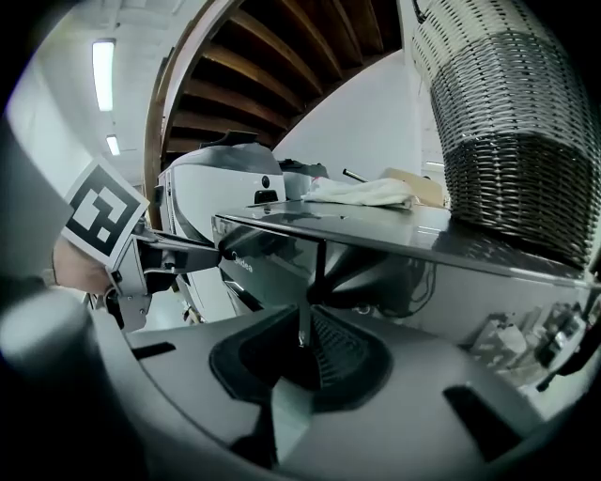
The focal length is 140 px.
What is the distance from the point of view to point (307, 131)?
1.41 metres

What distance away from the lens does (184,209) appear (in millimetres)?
436

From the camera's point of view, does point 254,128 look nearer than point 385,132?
No

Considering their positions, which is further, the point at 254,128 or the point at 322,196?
the point at 254,128

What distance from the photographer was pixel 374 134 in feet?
3.75

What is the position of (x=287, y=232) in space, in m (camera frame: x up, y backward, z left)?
(0.004, -0.120, 0.015)

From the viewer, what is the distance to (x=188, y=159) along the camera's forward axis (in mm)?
397

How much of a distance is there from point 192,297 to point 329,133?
1.82 metres

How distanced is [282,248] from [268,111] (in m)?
1.69

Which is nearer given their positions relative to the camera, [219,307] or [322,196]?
[322,196]

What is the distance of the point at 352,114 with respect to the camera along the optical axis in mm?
1142

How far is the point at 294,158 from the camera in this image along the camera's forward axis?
1.60m

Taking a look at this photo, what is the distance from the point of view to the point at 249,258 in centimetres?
14.2

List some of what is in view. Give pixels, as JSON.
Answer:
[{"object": "wicker basket", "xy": [512, 142]}]

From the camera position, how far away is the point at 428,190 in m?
0.97

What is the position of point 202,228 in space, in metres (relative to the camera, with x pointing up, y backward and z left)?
(0.028, -0.442, 0.370)

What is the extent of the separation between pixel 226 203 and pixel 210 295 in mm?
395

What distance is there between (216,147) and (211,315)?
2.399 ft
